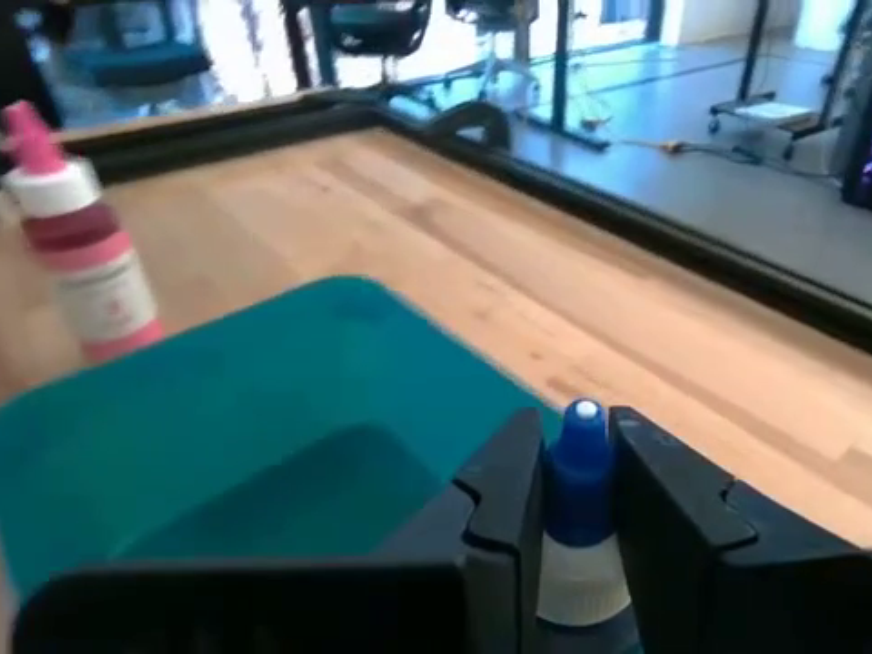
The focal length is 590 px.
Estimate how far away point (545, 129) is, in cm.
331.0
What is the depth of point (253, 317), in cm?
21.1
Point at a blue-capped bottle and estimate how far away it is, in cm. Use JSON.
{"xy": [584, 600], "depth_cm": 9.2}
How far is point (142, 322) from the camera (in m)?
0.28
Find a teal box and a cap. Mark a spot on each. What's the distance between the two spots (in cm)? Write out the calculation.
Teal box: at (262, 442), depth ≈ 23.0 cm
Cap: at (580, 455), depth ≈ 8.9 cm
Gap in the image plane ≈ 11.4 cm
Depth gap = 23.0 - 8.9 = 14.1 cm
Total distance = √(gap in the image plane² + depth gap²) = √(11.4² + 14.1²) = 18.1 cm
